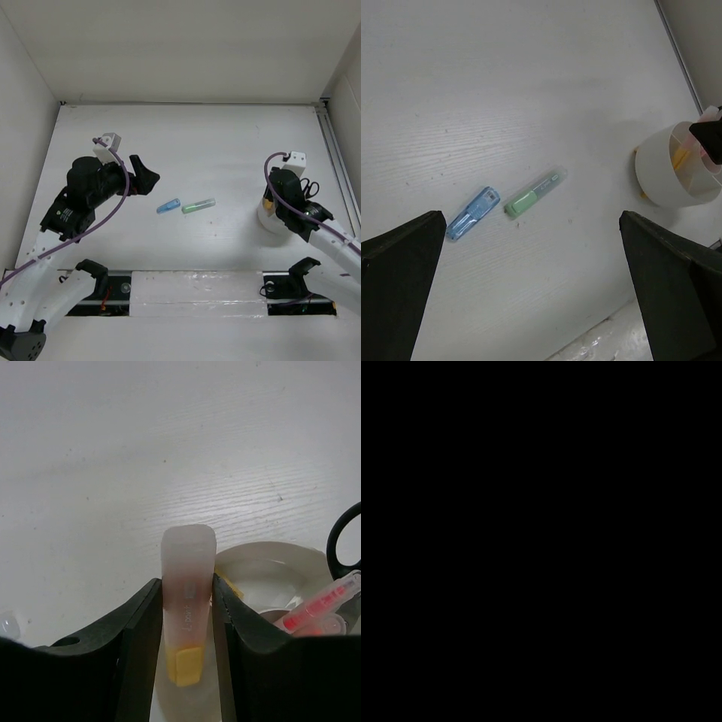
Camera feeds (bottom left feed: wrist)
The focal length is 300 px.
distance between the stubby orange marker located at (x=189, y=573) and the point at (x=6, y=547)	24.6 centimetres
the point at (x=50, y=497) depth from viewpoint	31.7 centimetres
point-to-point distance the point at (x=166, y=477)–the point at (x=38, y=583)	16.4 centimetres
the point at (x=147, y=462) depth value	31.5 centimetres
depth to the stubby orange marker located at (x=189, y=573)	14.0 centimetres
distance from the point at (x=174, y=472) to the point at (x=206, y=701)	21.7 centimetres
